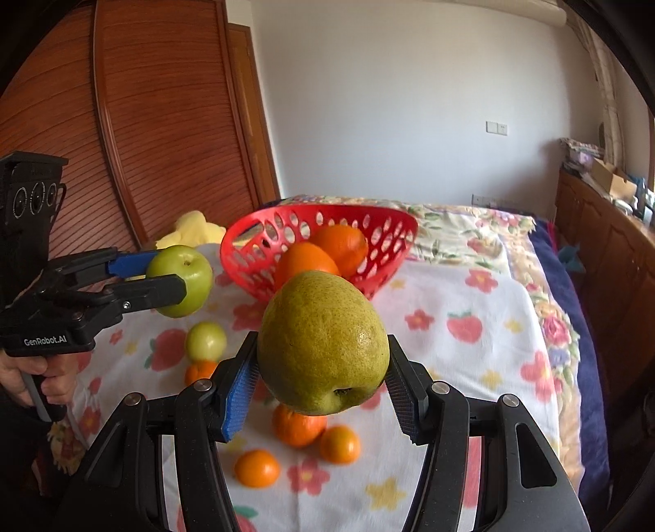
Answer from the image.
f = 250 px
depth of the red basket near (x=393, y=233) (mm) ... 333
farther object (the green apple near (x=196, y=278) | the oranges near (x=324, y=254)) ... oranges
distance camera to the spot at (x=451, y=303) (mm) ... 301
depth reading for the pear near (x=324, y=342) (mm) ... 79
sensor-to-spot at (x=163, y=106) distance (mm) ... 706
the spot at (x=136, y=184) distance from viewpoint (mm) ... 714
